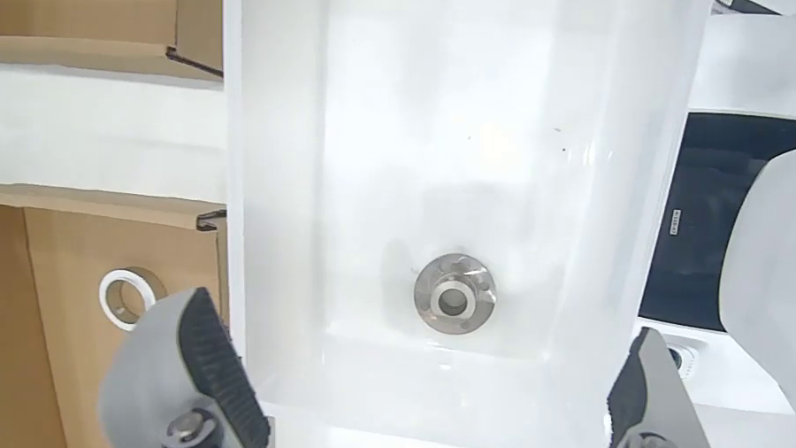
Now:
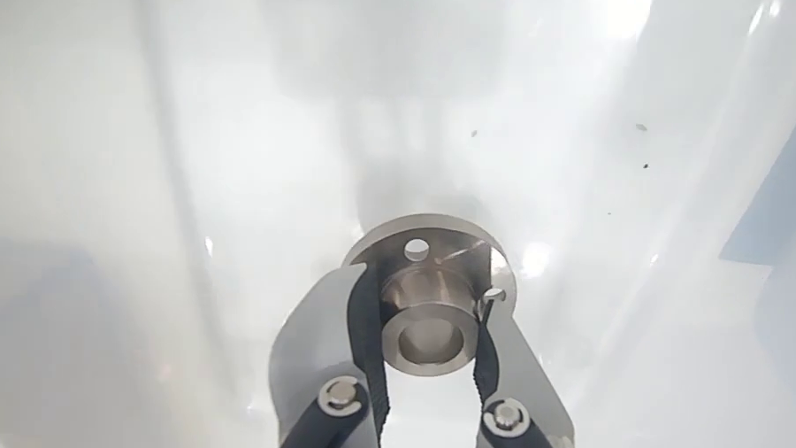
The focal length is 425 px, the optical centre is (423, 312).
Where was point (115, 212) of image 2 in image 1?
[282, 188]
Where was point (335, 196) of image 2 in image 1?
[398, 176]
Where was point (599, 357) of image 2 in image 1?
[565, 290]
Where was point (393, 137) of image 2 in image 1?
[429, 143]
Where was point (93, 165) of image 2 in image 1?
[278, 161]
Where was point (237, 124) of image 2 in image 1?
[353, 139]
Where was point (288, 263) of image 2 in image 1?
[368, 218]
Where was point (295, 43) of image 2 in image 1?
[385, 100]
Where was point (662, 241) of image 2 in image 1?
[587, 199]
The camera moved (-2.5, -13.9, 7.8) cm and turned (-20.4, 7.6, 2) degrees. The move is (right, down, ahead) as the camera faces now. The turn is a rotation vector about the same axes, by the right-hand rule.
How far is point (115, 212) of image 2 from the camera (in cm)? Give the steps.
In image 1: (282, 188)
Lens distortion: too large to triangulate
Depth ≈ 15.1 cm
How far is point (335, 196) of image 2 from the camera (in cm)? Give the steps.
In image 1: (398, 176)
Lens distortion: small
Corrected for the turn = (398, 176) rotated by (20.4, -7.6, -2) degrees = (319, -25)
Shift in y = -25 − 196 = -221 px
Pixels from centre = -25 − 312 = -337 px
Depth = (focal length × move down − pixels from centre × move ahead) / shift = (425 × (-13.9) − (-337) × 7.8) / (-221) = (-5907.5 − (-2628.6)) / (-221) = -3278.9 / (-221) = 14.8 cm
